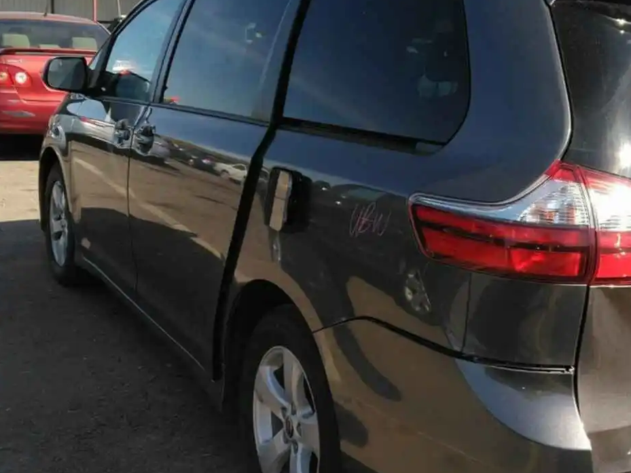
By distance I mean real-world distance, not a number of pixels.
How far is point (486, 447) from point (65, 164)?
3.93 metres

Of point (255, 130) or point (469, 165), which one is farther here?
point (255, 130)

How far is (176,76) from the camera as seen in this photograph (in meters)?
4.02

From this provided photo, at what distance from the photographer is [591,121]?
2091 millimetres

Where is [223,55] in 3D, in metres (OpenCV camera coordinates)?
(-0.36, -0.71, 3.66)

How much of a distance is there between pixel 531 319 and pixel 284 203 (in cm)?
102

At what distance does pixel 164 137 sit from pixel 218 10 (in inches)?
22.5

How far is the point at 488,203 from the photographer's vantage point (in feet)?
6.84

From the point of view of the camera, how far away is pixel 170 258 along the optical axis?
384 centimetres

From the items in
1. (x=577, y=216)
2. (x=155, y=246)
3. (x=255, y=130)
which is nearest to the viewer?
(x=577, y=216)

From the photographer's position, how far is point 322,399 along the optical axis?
8.74 feet

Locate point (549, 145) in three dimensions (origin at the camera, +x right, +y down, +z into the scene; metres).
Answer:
(0.54, -0.21, 2.08)

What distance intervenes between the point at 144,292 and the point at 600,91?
8.55ft

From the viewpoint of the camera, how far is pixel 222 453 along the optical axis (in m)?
3.71

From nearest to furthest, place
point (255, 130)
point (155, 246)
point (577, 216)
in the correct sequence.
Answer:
point (577, 216) < point (255, 130) < point (155, 246)

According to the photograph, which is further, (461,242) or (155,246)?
(155,246)

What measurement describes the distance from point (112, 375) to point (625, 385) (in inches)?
114

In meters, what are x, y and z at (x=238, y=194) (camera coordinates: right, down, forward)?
(-0.26, -0.14, 3.17)

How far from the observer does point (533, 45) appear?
2188mm

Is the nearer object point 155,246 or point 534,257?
point 534,257

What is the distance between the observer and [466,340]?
6.96 feet

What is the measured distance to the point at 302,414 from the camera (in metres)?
2.88

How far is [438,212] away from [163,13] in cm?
268
